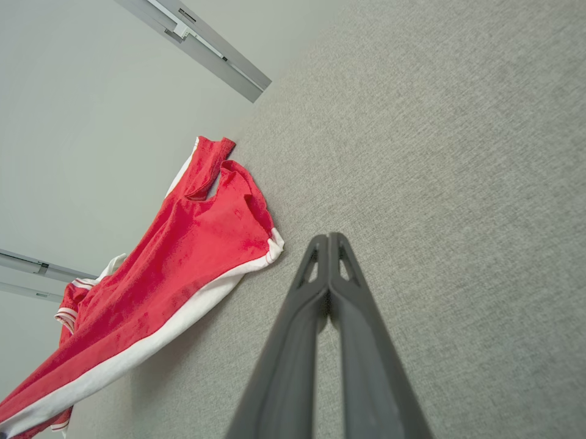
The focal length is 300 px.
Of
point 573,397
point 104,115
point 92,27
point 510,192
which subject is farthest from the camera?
point 104,115

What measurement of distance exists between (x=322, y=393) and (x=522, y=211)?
0.464 ft

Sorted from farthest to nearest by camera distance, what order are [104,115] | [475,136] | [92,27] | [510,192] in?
[104,115] → [92,27] → [475,136] → [510,192]

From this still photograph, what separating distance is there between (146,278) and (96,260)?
1057mm

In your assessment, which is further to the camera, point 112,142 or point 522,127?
point 112,142

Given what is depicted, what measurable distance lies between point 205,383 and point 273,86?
352 millimetres

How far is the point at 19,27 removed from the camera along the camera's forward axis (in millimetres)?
606

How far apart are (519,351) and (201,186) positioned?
358 millimetres

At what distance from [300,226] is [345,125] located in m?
0.087

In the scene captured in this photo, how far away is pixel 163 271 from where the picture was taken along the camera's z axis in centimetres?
32.3

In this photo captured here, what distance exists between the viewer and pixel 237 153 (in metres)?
0.382

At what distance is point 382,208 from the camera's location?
0.588 feet

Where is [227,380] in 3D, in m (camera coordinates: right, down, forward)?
(-0.049, 0.123, 0.233)

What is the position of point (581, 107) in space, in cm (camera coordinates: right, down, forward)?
(12.7, -5.0, 11.9)

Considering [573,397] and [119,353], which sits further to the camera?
[119,353]

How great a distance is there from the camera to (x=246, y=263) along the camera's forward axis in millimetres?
248

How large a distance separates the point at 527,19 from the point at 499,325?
6.49 inches

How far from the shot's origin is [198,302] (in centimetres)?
26.2

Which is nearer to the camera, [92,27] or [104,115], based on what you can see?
[92,27]

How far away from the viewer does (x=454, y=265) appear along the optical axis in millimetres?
139

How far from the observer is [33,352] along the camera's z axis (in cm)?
102.7

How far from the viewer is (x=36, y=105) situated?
2.399ft

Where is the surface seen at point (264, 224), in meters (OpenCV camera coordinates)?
(-0.023, 0.004, 0.255)
